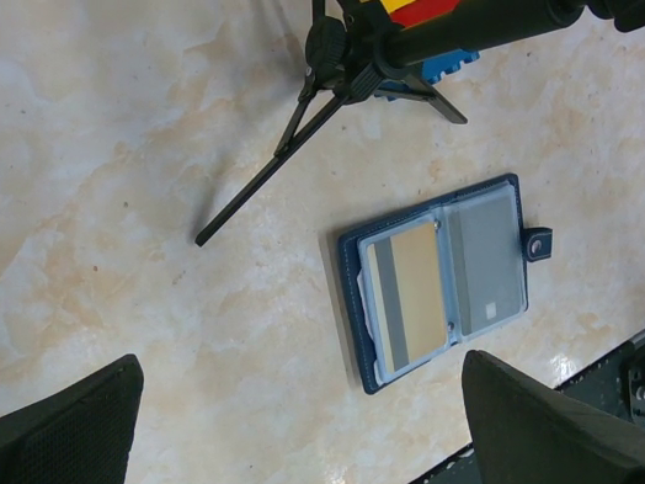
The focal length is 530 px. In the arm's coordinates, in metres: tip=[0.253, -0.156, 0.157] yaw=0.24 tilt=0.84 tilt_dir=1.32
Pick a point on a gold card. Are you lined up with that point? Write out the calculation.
Gold card: at (403, 296)
Spot straight below the gripper: (174, 296)
Offset right in the picture ≈ 0.138 m
Offset up in the picture ≈ -0.007 m
Picture right, in the arm's axes = (cos(yaw), sin(yaw)) = (cos(0.24), sin(0.24)) = (0.971, 0.238)
Picture up, in the arm's axes = (-sin(yaw), cos(yaw)) = (-0.238, 0.971)
Move = offset right × picture right + offset up × picture up = 0.138 × (0.971, 0.238) + (-0.007) × (-0.238, 0.971) = (0.136, 0.026) m
New position = tip + move = (0.253, -0.156) + (0.136, 0.026) = (0.389, -0.130) m
Distance to move = √(0.136² + 0.026²) = 0.138 m
Lined up (within 0.02 m)? 0.138 ≥ 0.02, so no
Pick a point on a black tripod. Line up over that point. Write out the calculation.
Black tripod: at (316, 86)
Spot straight below the gripper: (174, 296)
Offset right in the picture ≈ 0.068 m
Offset up in the picture ≈ 0.106 m
Picture right, in the arm's axes = (cos(yaw), sin(yaw)) = (cos(0.24), sin(0.24)) = (0.971, 0.238)
Picture up, in the arm's axes = (-sin(yaw), cos(yaw)) = (-0.238, 0.971)
Move = offset right × picture right + offset up × picture up = 0.068 × (0.971, 0.238) + 0.106 × (-0.238, 0.971) = (0.041, 0.119) m
New position = tip + move = (0.253, -0.156) + (0.041, 0.119) = (0.294, -0.037) m
Distance to move = √(0.041² + 0.119²) = 0.126 m
Already lined up (within 0.02 m)? 0.126 ≥ 0.02, so no
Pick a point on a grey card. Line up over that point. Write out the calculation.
Grey card: at (489, 259)
Spot straight below the gripper: (174, 296)
Offset right in the picture ≈ 0.212 m
Offset up in the picture ≈ 0.013 m
Picture right, in the arm's axes = (cos(yaw), sin(yaw)) = (cos(0.24), sin(0.24)) = (0.971, 0.238)
Picture up, in the arm's axes = (-sin(yaw), cos(yaw)) = (-0.238, 0.971)
Move = offset right × picture right + offset up × picture up = 0.212 × (0.971, 0.238) + 0.013 × (-0.238, 0.971) = (0.203, 0.063) m
New position = tip + move = (0.253, -0.156) + (0.203, 0.063) = (0.456, -0.093) m
Distance to move = √(0.203² + 0.063²) = 0.213 m
Already lined up (within 0.02 m)? 0.213 ≥ 0.02, so no
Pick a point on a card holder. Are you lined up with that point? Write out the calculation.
Card holder: at (446, 277)
Spot straight below the gripper: (174, 296)
Offset right in the picture ≈ 0.175 m
Offset up in the picture ≈ 0.003 m
Picture right, in the arm's axes = (cos(yaw), sin(yaw)) = (cos(0.24), sin(0.24)) = (0.971, 0.238)
Picture up, in the arm's axes = (-sin(yaw), cos(yaw)) = (-0.238, 0.971)
Move = offset right × picture right + offset up × picture up = 0.175 × (0.971, 0.238) + 0.003 × (-0.238, 0.971) = (0.169, 0.045) m
New position = tip + move = (0.253, -0.156) + (0.169, 0.045) = (0.422, -0.111) m
Distance to move = √(0.169² + 0.045²) = 0.175 m
Lined up (within 0.02 m)? 0.175 ≥ 0.02, so no
